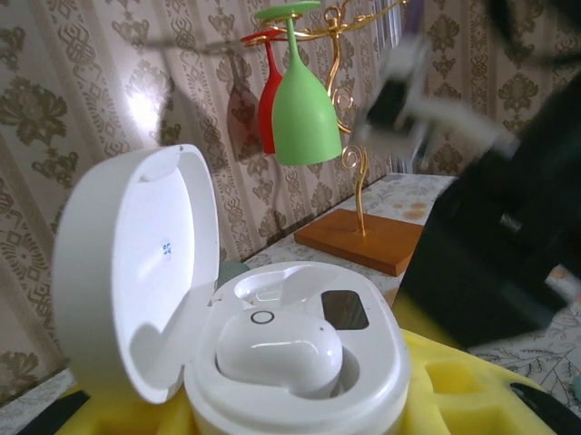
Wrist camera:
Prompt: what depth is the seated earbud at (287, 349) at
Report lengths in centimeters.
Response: 5.7 cm, roughly.

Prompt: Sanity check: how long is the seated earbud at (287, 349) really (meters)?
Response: It's 0.022 m long.

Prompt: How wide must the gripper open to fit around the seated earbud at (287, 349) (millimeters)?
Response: The seated earbud at (287, 349): about 13 mm.

